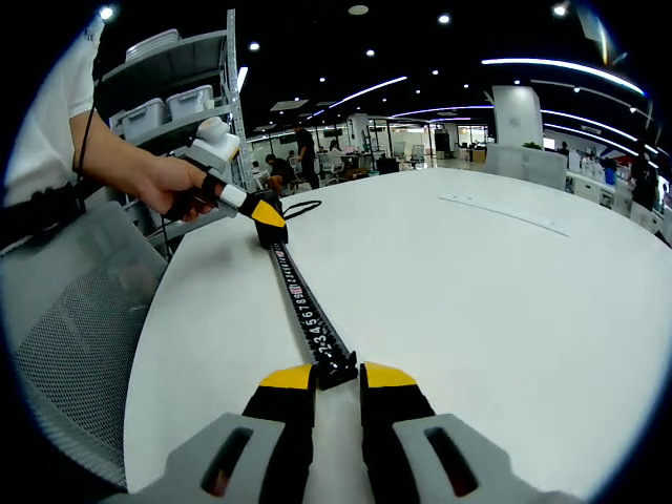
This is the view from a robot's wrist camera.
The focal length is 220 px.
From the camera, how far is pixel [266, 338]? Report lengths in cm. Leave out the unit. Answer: 16.1
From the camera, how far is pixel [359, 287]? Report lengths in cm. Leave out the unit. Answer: 20.7
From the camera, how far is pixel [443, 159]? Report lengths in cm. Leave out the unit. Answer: 520.6
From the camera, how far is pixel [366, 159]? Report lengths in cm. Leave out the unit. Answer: 464.7
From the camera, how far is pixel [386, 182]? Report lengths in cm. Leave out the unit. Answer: 71.0
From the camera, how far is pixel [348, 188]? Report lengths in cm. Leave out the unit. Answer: 68.0
